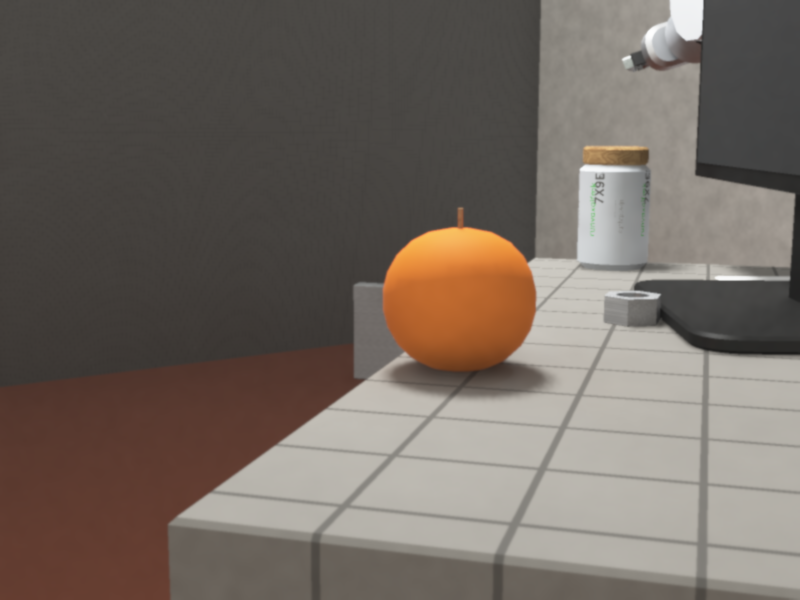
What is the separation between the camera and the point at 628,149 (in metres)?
0.875

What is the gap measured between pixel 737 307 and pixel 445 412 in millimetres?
283

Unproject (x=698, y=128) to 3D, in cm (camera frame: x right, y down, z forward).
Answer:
(25.7, -14.7, 90.2)

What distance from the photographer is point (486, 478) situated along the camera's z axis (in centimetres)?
36.1

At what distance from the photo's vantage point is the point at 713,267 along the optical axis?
919 mm

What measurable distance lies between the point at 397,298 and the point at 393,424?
89mm

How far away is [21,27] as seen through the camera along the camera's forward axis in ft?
11.530

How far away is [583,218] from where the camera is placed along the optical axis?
90.1 centimetres

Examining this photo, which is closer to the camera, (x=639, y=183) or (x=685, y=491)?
(x=685, y=491)

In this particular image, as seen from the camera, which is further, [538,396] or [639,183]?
[639,183]

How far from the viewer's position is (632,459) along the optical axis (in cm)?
38.2

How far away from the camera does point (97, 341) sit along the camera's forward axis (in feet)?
12.470

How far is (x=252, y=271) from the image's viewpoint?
409.9 centimetres

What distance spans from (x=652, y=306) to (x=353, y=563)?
38.0 centimetres

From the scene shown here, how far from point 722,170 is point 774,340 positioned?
11.70 inches

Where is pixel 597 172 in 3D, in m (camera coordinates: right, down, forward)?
(0.166, -0.107, 0.882)

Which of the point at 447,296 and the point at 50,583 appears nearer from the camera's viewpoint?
the point at 447,296

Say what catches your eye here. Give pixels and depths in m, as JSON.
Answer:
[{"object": "jar", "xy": [614, 208], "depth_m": 0.881}]
